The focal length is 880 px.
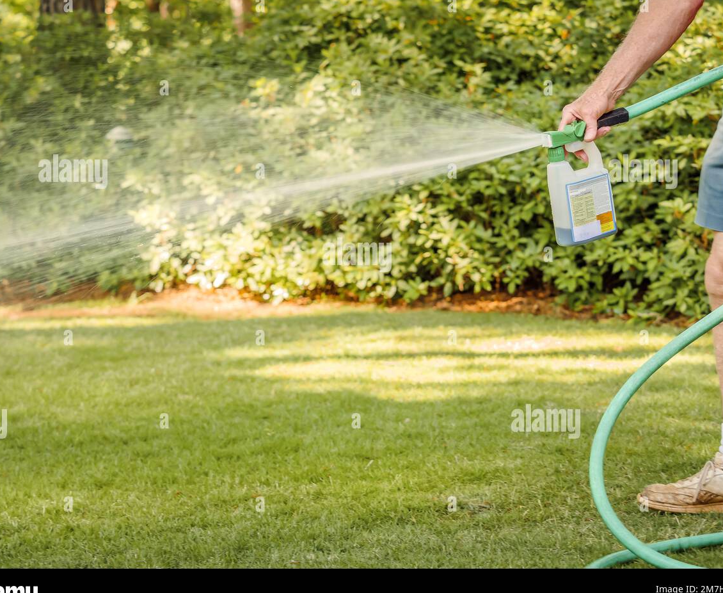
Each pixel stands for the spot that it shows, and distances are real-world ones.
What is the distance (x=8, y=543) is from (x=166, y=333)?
11.0 feet

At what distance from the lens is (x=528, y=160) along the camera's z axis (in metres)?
6.10

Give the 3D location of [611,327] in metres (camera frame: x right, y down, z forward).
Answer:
(1.63, 0.20, 5.78)

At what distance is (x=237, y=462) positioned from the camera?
3.37m

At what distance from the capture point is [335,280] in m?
6.95

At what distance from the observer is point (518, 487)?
10.00 feet

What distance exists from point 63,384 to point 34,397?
0.84ft

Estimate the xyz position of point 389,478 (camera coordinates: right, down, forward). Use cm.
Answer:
(10, 65, 317)

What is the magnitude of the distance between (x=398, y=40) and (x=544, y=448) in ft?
15.9

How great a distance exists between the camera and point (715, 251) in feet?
9.16

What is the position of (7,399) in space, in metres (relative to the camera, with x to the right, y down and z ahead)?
(-1.76, 0.51, 4.38)

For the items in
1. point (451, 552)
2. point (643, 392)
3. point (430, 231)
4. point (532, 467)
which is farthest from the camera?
point (430, 231)

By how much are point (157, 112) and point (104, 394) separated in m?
3.75

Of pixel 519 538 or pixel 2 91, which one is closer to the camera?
pixel 519 538

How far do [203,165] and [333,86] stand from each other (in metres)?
1.27

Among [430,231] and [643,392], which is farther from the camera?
[430,231]

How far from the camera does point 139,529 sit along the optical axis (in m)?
2.77

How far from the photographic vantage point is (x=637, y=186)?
586 centimetres

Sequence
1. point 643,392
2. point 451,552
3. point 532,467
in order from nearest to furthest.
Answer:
point 451,552
point 532,467
point 643,392

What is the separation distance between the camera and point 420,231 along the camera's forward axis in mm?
6540

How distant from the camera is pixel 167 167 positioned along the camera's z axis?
23.5 ft

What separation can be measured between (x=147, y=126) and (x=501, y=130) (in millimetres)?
3174

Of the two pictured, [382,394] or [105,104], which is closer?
[382,394]
